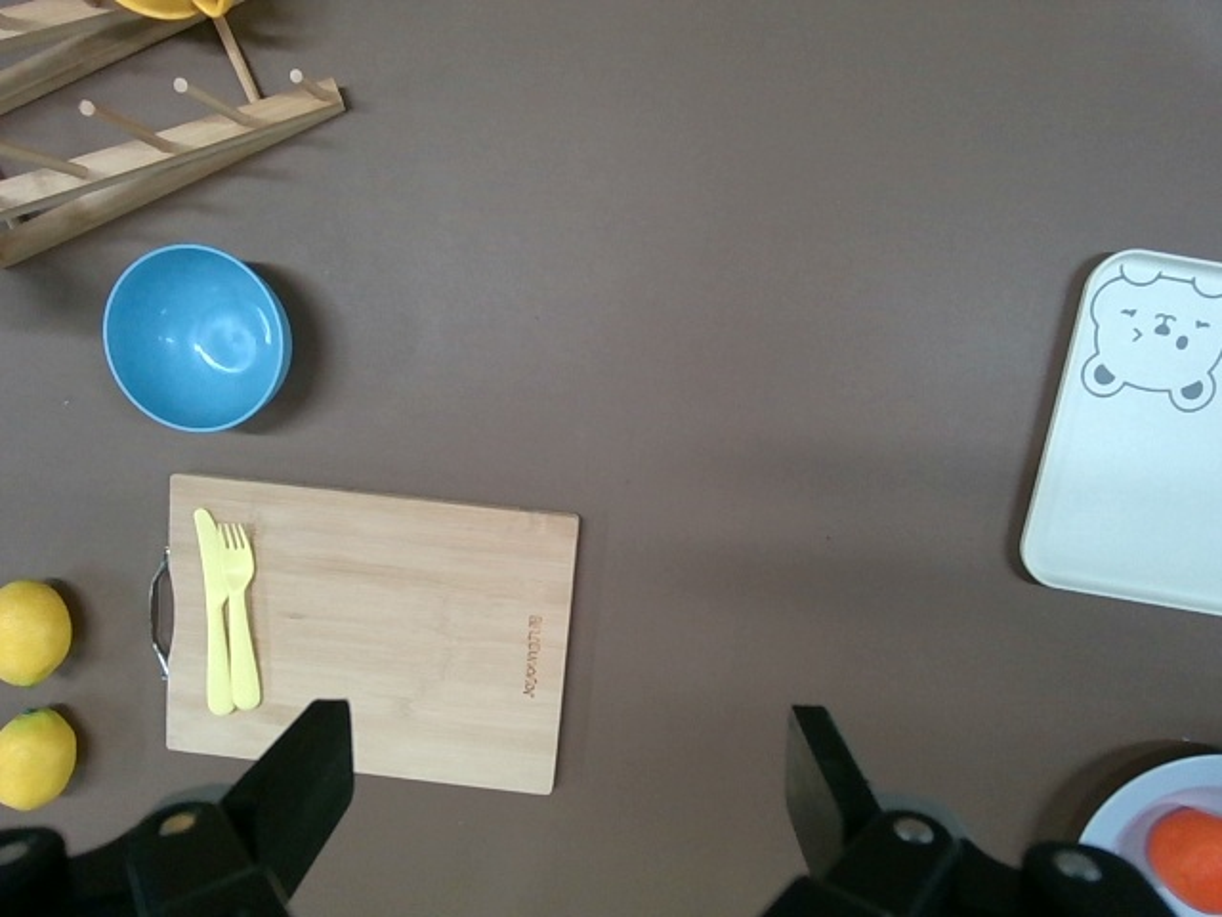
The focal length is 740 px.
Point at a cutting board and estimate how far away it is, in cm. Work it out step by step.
Location: (417, 610)
Opposite edges: (174, 614), (565, 655)
Apparent span = √((565 - 174)² + (655 - 614)²) = 393 px
Physical span ≈ 32.5 cm
Distance from the camera = focal length × physical span / apparent span = 740 × 32.5 / 393 = 61.2 cm
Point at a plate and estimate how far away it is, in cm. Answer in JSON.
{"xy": [1190, 782], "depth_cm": 59.1}
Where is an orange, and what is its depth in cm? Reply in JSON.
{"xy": [1186, 839], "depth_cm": 58.3}
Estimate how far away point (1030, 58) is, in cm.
54.9
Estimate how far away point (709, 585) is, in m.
0.605
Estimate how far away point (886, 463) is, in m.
0.590
